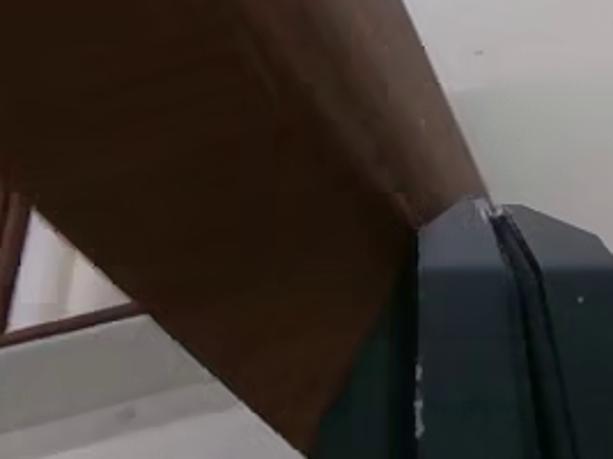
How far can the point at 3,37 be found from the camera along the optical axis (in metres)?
0.07

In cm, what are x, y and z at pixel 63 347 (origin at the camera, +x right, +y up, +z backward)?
(-6.0, -2.9, -23.5)

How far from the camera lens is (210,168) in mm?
79

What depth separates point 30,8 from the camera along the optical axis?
71 millimetres

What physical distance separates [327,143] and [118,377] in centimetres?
17.3

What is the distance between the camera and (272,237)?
85 millimetres

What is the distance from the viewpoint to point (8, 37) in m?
0.07

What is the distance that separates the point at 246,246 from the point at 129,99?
0.061ft

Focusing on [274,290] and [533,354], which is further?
[274,290]

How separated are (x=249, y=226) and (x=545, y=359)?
3.1cm

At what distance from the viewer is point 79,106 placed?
7.5 centimetres

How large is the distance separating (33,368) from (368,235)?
0.564 feet

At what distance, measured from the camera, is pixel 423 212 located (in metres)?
0.09

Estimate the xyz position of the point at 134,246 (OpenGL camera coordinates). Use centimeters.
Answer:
(-1.5, -0.1, -8.4)

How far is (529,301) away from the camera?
0.229 ft

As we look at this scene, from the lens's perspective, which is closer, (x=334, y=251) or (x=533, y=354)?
(x=533, y=354)

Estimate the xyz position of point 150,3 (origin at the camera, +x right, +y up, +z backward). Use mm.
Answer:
(-12, 18, -70)

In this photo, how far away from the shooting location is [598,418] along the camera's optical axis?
0.06 m
